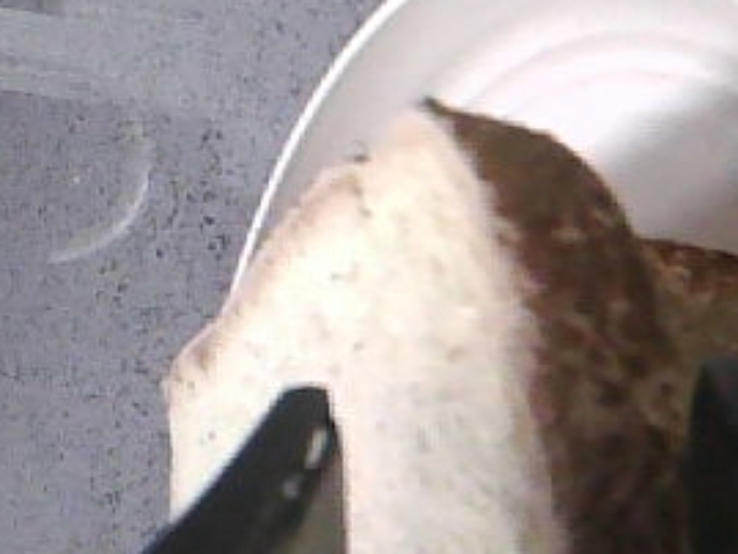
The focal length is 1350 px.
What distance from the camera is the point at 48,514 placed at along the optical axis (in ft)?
1.411

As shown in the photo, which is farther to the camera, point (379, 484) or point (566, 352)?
point (379, 484)

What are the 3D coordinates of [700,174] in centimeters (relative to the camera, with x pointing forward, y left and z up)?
(18.8, -4.7, 1.4)

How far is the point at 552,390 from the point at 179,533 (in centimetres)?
5.0

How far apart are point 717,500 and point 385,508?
0.063 m

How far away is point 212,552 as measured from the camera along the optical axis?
8.9 centimetres

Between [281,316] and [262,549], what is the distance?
99 mm

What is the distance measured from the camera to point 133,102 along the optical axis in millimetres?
402

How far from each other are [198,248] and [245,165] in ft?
0.096

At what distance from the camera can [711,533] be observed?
10.5cm

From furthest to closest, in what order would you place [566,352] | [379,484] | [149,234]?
[149,234] → [379,484] → [566,352]

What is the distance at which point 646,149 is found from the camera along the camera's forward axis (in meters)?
0.198

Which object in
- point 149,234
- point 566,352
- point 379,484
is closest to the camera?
point 566,352

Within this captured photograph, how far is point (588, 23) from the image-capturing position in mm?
196

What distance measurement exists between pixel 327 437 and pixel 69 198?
354 mm

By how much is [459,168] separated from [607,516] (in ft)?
0.137

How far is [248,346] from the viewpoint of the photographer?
0.198 metres

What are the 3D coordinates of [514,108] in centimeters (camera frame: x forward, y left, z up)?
(22.1, -2.4, 2.8)

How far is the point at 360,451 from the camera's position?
0.541 feet

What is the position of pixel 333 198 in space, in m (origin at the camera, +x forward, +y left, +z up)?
(0.176, 0.005, 0.010)

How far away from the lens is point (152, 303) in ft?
1.224
